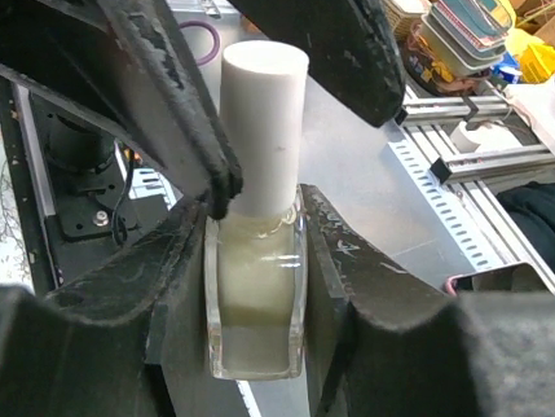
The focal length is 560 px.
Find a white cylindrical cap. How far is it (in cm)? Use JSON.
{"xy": [263, 87], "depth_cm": 9.6}
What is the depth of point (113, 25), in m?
0.089
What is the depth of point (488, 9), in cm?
255.1
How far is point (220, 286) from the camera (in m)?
0.108
